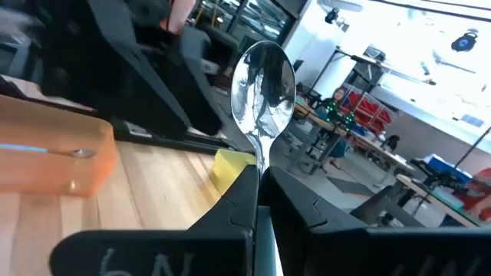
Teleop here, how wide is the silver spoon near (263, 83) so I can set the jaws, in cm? Approx. 2.8 centimeters.
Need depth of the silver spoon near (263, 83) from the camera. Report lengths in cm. Approx. 11.1 centimeters.
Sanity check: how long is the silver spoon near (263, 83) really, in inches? Approx. 2.3 inches.
